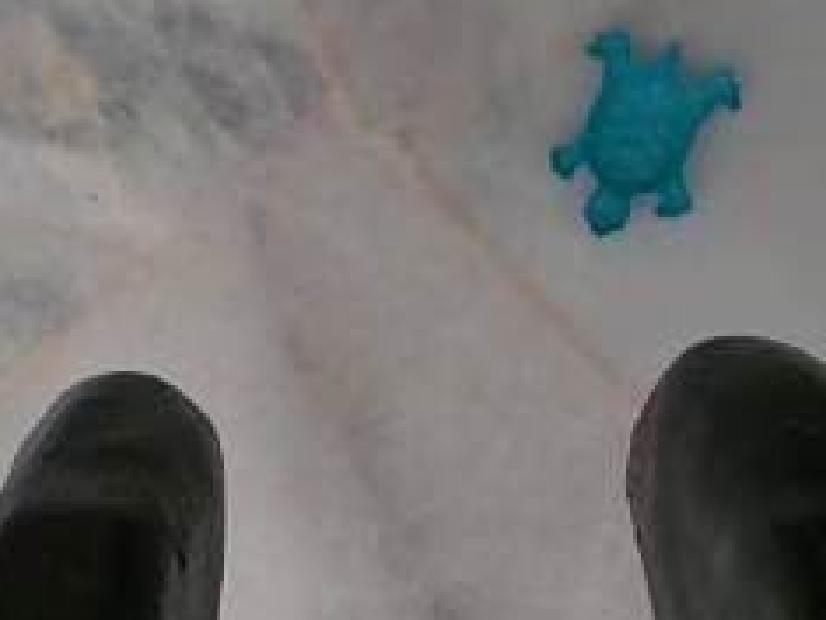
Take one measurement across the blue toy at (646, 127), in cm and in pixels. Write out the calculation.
Actual size: about 9.3 cm
Endpoints: (610, 233), (675, 45)
Size in the image = sqrt((675 - 610)^2 + (233 - 45)^2) = 199 px
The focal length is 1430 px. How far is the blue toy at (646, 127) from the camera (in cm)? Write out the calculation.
Depth = focal length * actual size / size in the image = 1430 * 9.3 / 199 = 66.8 cm
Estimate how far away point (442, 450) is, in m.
0.661
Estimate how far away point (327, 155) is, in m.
0.679
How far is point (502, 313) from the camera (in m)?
0.662
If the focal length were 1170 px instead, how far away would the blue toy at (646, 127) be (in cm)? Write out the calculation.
Depth = focal length * actual size / size in the image = 1170 * 9.3 / 199 = 54.7 cm
